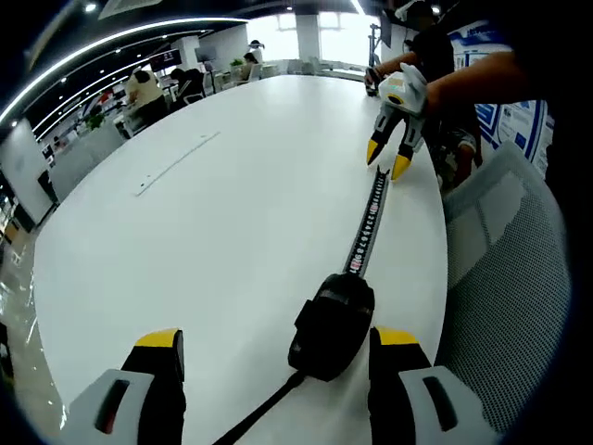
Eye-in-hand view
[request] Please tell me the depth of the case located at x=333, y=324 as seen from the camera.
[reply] 114 mm
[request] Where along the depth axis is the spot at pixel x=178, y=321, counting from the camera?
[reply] 187 mm
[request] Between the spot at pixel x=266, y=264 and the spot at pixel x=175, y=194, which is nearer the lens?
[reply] the spot at pixel x=266, y=264
